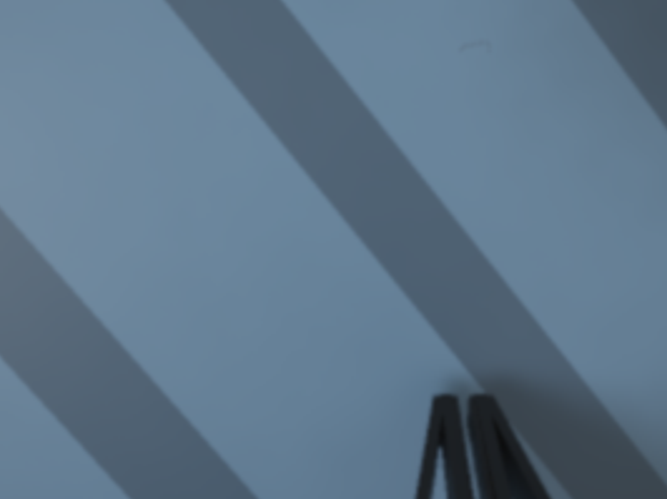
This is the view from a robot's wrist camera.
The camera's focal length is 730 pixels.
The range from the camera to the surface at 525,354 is 14 cm.
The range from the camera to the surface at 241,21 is 12 cm.
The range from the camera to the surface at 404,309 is 13 cm.
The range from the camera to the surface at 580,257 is 13 cm.
